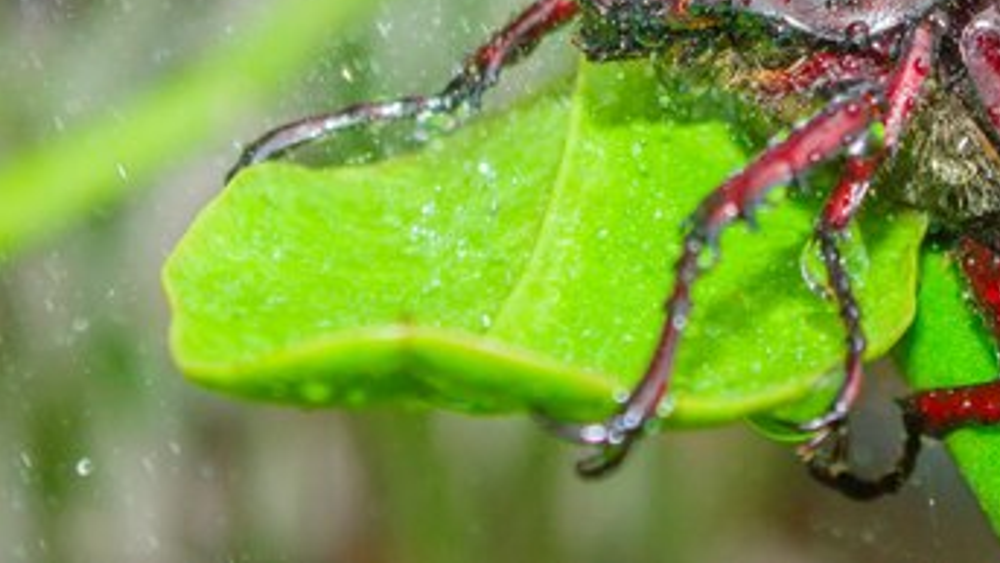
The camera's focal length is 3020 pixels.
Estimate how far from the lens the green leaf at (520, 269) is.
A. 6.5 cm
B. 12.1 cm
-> B
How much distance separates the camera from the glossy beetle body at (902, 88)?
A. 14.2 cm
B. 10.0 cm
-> A
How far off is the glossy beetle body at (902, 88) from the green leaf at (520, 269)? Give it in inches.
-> 1.1 in
